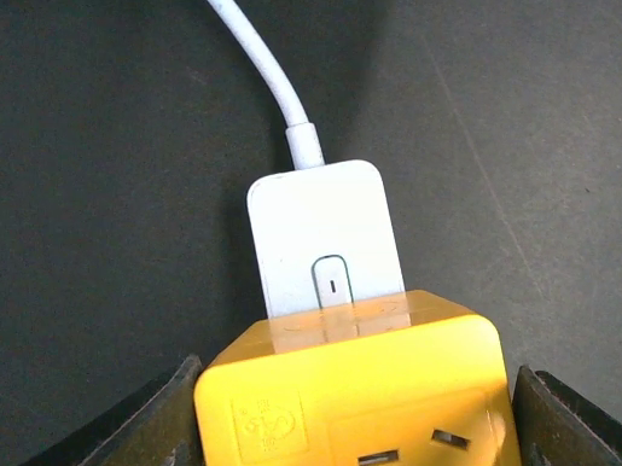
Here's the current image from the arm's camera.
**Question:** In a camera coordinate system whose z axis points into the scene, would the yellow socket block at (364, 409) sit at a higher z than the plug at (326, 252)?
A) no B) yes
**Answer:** A

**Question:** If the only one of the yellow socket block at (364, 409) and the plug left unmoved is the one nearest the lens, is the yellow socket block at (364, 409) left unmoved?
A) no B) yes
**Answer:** B

